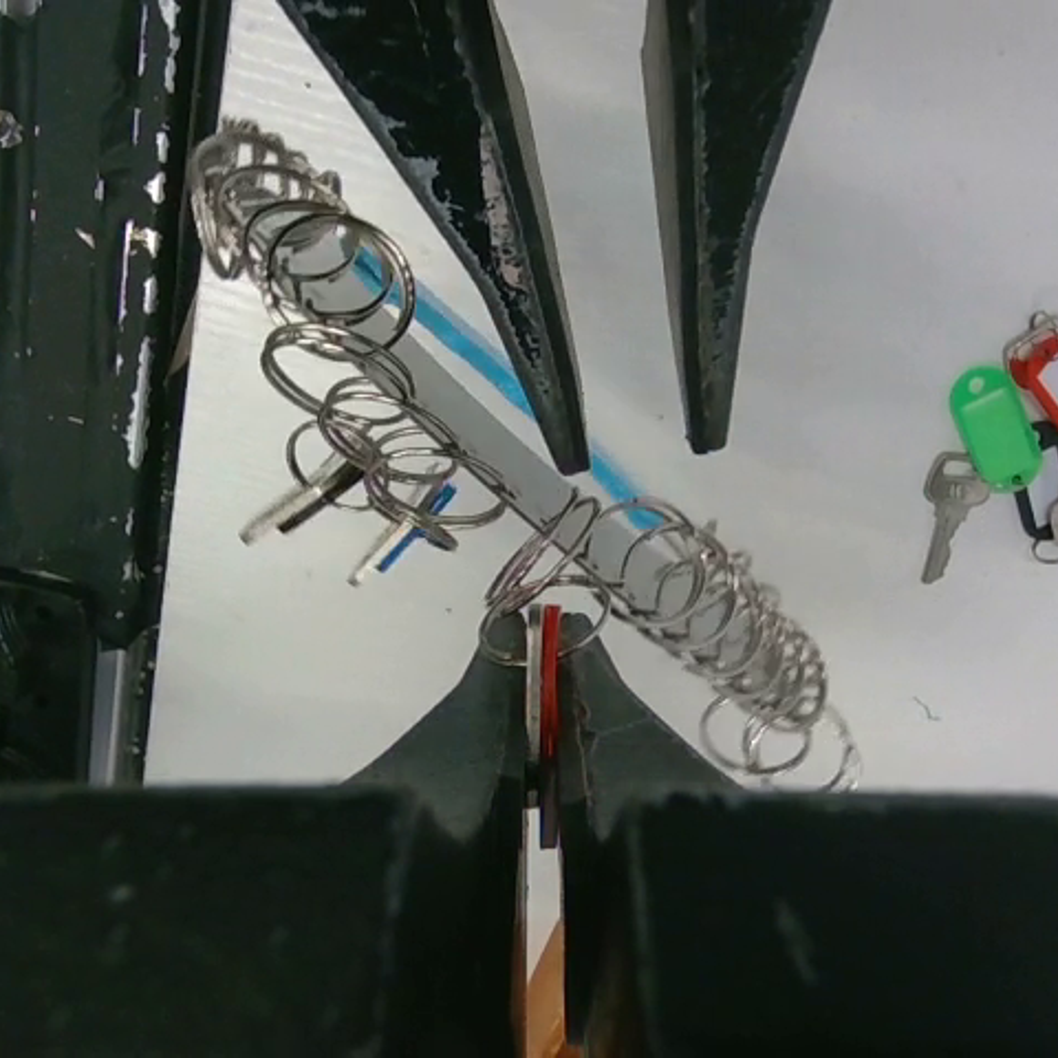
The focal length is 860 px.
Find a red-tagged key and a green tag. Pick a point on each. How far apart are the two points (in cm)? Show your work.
Red-tagged key: pixel (1045, 358), depth ≈ 29.1 cm
Green tag: pixel (986, 406), depth ≈ 30.0 cm
Difference in the image plane ≈ 2.2 cm
Depth difference = 30.0 - 29.1 = 0.9 cm
Total distance = √(difference in the image plane² + depth difference²) = √(2.2² + 0.9²) = 2.4 cm
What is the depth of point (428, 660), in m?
0.339
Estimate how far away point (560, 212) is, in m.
0.275
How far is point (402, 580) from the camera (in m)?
0.325
